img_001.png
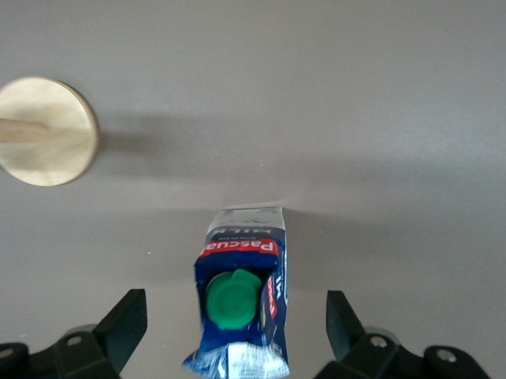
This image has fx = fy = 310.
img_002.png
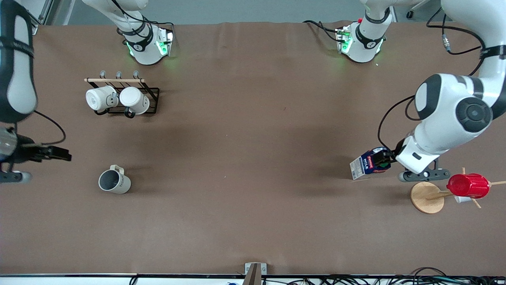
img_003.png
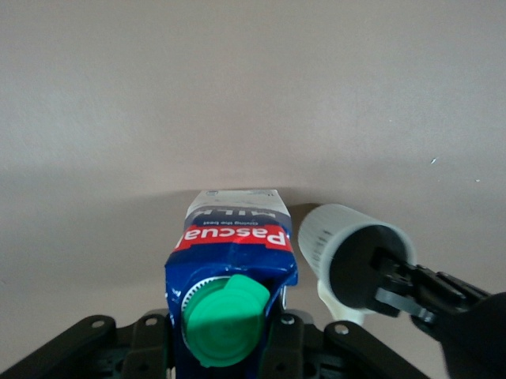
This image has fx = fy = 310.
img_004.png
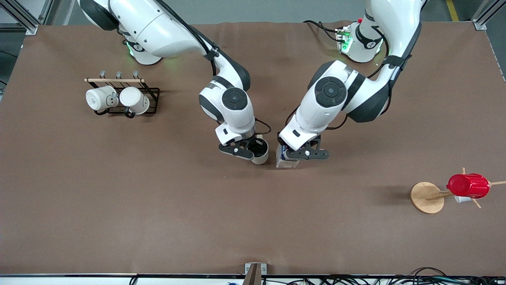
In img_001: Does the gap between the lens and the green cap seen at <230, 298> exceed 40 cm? No.
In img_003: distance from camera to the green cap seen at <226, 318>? 11.0 cm.
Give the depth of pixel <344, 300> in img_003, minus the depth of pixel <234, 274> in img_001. 7.5 cm.
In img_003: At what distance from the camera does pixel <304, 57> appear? 34.0 cm.
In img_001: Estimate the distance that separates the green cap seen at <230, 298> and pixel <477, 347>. 39.8 cm.
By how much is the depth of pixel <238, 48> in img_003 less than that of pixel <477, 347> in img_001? 6.3 cm.
